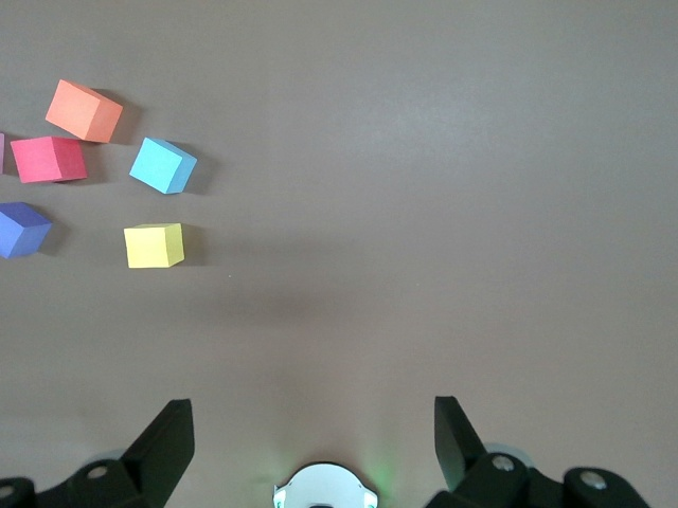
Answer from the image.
(1) Depth reading at pixel (427, 409) in metres? Just the number.
Solution: 0.710
(2) Depth reading at pixel (102, 436) in metres? Just the number.
Solution: 0.739
(3) please estimate depth for pixel (549, 473)
Report lengths in metres. Just the number.
Solution: 0.727
(4) Please report the distance between the lens and pixel (268, 20). Report lengths in metres. Just the number.
Solution: 0.594
(5) Is pixel (114, 436) or pixel (196, 33) the nearer one?
Solution: pixel (196, 33)
(6) Less than 0.3 m from the camera: is that where pixel (24, 393) is? True or false?
Solution: False.
(7) How far is it from pixel (102, 436) over to pixel (549, 473) in metres? Just the number.
Solution: 0.810
(8) Quick check: how far is pixel (268, 20) from pixel (24, 393) in metres? Just the number.
Solution: 0.759
